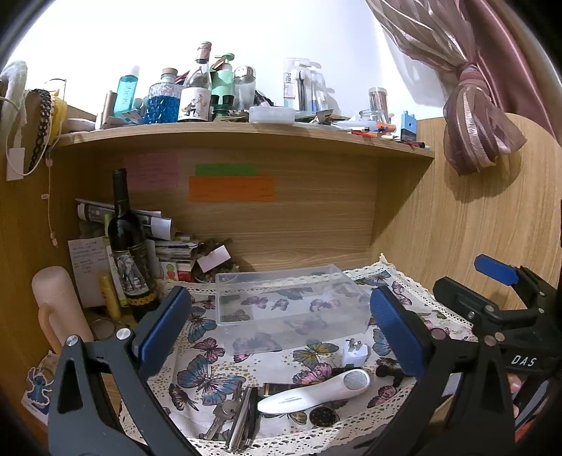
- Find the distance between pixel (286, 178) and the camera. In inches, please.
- Around 20.9 in.
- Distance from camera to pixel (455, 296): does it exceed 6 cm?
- Yes
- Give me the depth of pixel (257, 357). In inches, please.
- Around 11.3 in.
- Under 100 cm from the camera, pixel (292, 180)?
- Yes
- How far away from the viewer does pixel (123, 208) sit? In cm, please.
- Estimated at 29.1 cm.
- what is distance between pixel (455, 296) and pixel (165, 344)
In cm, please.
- Around 16.4 cm, point to point.
